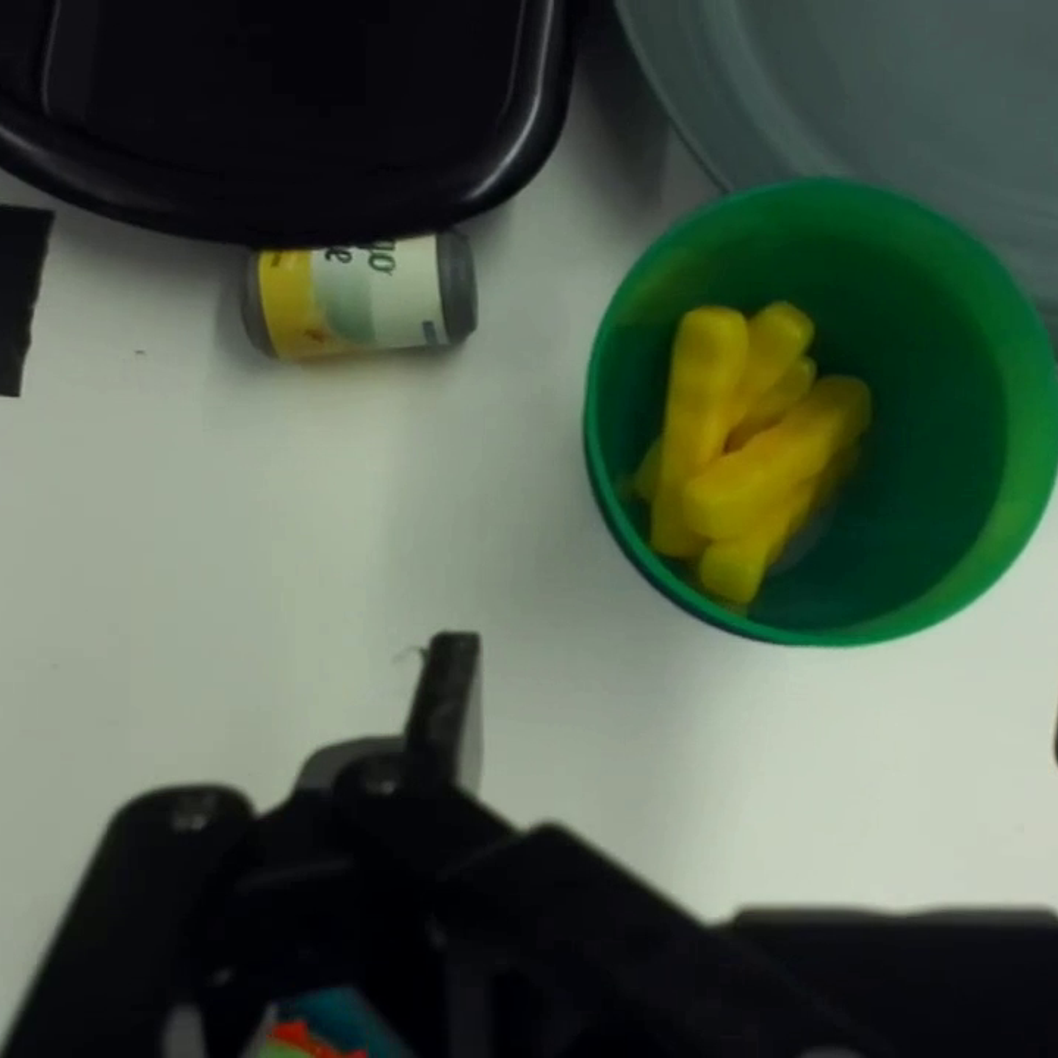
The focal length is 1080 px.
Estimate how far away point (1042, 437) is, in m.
0.183
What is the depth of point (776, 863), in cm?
26.3
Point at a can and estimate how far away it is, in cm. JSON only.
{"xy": [362, 300], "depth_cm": 25.0}
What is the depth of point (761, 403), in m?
0.213
